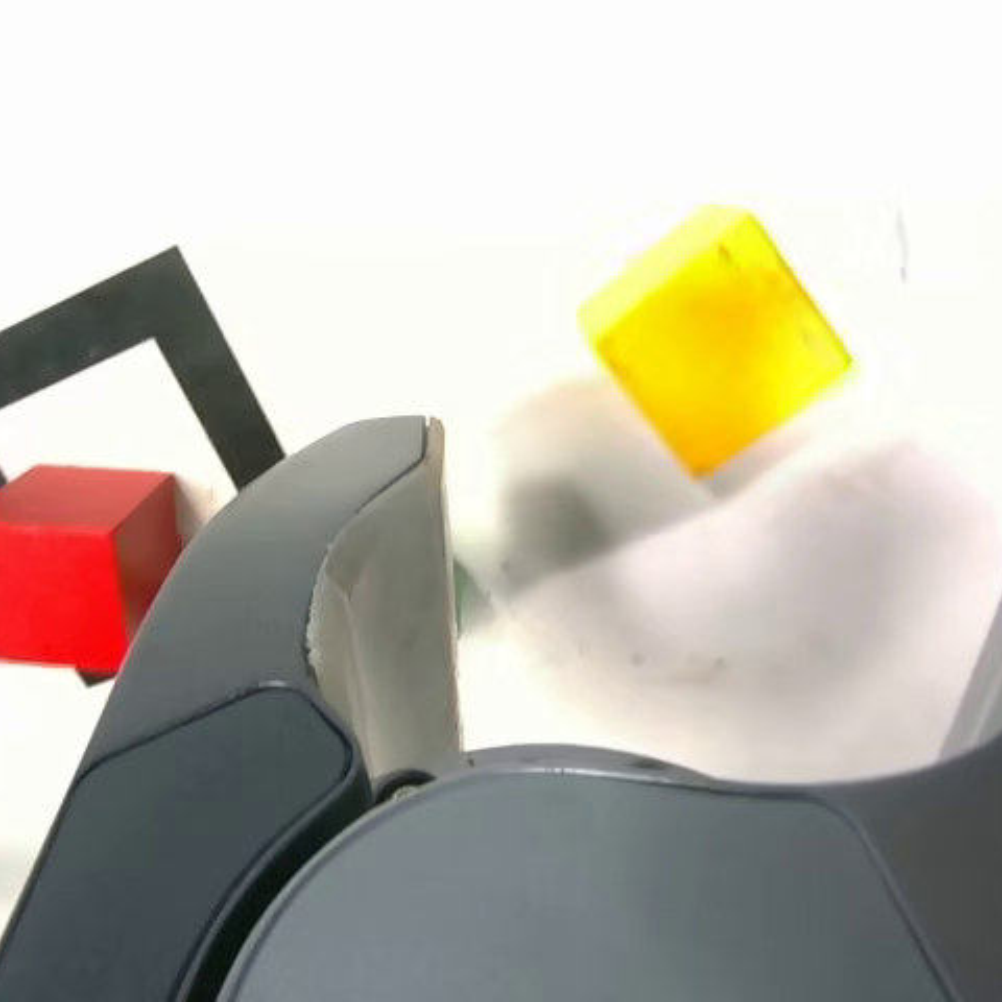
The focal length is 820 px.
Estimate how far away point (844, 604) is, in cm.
23.0
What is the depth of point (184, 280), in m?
0.208
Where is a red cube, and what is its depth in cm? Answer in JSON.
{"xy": [69, 552], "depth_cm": 19.5}
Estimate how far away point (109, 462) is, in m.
0.229
